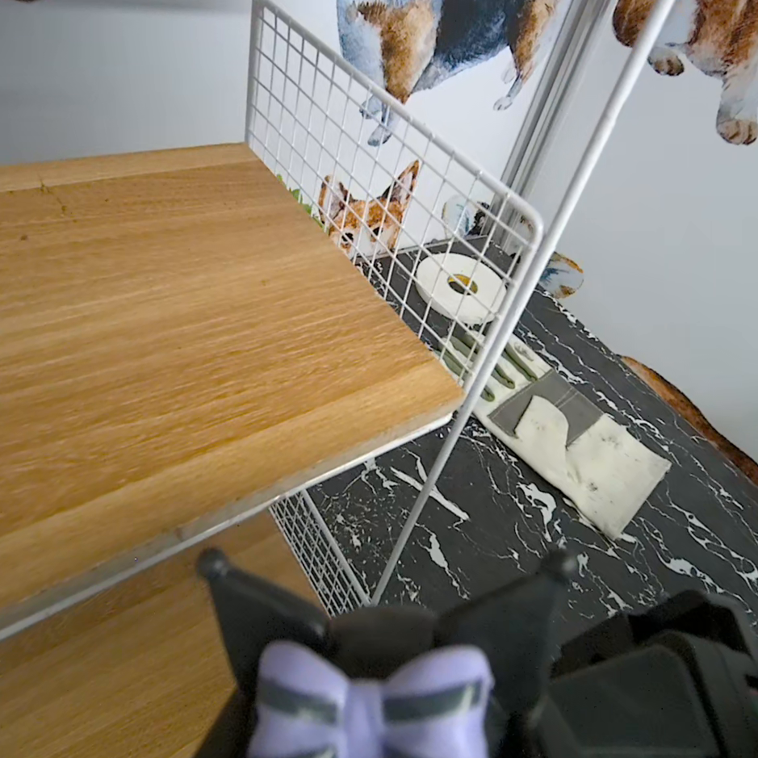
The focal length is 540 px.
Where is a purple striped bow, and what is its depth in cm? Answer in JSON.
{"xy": [398, 728], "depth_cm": 6.0}
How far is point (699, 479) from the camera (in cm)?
58.9
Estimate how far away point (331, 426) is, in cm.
18.4
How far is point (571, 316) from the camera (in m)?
0.733
